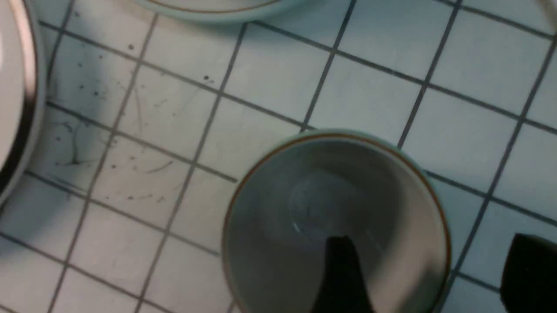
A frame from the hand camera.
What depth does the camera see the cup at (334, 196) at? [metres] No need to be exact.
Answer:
0.20 metres
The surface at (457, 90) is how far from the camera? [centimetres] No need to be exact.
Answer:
19 centimetres
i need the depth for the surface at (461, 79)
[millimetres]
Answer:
193 millimetres
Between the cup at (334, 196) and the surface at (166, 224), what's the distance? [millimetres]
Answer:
92 millimetres
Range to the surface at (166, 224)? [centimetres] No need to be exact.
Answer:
21 centimetres
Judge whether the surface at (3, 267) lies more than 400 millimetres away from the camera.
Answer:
no
